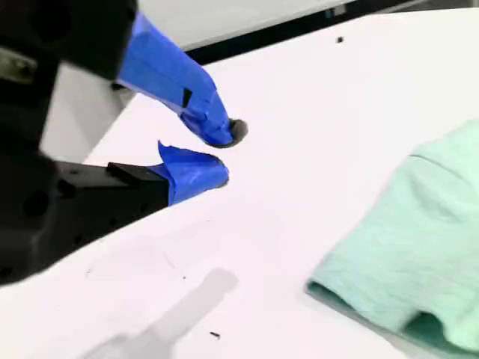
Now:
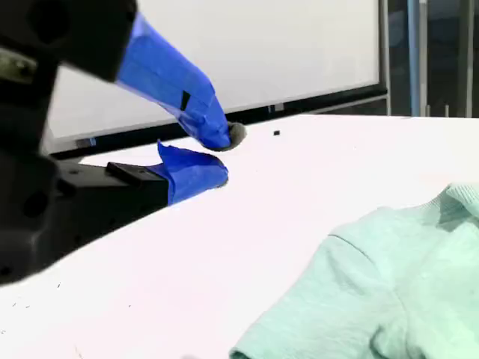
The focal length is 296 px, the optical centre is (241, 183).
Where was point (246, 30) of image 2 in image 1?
out of view
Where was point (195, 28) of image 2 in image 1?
out of view
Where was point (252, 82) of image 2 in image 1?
out of view
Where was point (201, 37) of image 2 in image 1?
out of view
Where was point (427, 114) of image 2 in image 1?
out of view
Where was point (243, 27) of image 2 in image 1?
out of view
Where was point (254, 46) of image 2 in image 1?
out of view
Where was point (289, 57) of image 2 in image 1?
out of view
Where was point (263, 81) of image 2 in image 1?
out of view
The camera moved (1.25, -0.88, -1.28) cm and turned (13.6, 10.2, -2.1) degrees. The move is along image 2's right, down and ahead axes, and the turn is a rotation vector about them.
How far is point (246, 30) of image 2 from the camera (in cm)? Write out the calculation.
Same point in image 1: out of view, so can't triangulate
Depth ~ 54.2 cm
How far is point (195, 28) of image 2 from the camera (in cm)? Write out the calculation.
Same point in image 1: out of view, so can't triangulate
Depth ~ 51.4 cm
